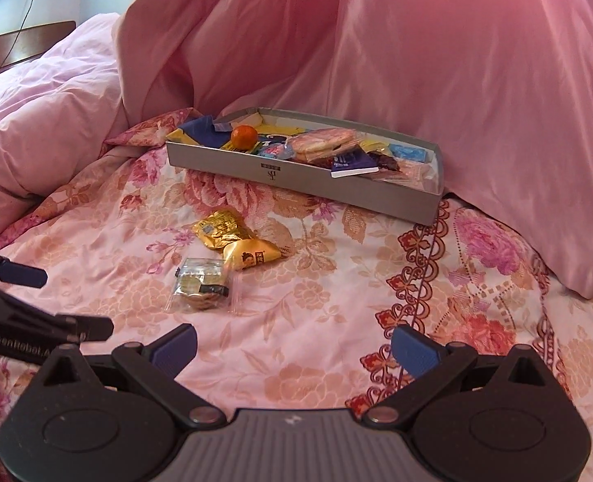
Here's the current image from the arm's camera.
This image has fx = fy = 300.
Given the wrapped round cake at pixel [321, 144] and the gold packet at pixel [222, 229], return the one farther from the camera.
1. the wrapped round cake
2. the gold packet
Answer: 2. the gold packet
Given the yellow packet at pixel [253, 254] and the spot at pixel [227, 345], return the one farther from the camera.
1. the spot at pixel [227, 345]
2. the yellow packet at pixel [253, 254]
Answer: 2. the yellow packet at pixel [253, 254]
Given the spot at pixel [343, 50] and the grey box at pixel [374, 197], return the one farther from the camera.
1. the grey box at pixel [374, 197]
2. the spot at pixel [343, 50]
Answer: 2. the spot at pixel [343, 50]
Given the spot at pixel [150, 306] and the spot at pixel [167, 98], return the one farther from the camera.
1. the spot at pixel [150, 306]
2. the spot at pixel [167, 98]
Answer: 2. the spot at pixel [167, 98]
